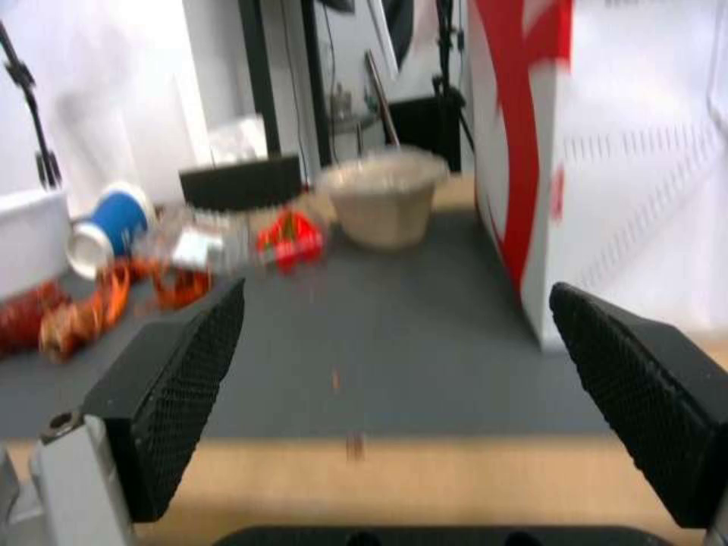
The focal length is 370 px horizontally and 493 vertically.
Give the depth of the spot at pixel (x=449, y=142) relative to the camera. 226.1 cm
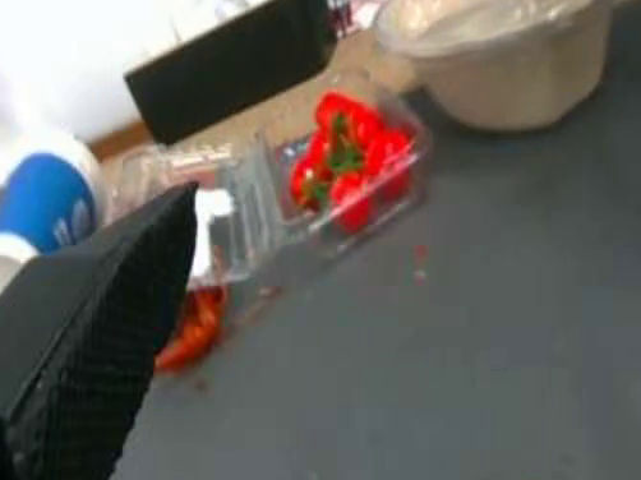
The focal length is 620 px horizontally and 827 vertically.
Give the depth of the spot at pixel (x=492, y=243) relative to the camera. 31.0 cm
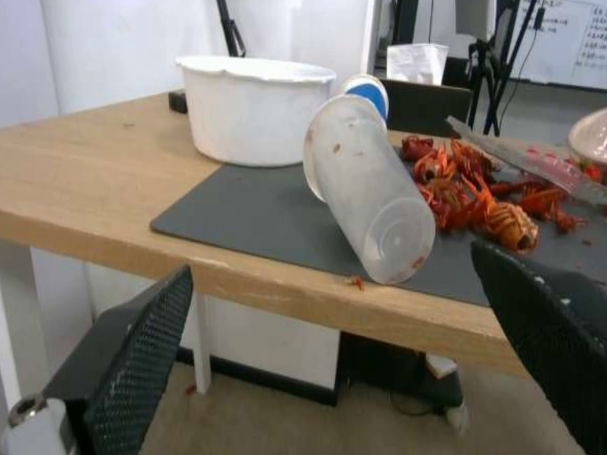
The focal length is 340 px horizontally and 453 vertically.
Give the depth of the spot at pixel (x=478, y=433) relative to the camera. 111.3 cm
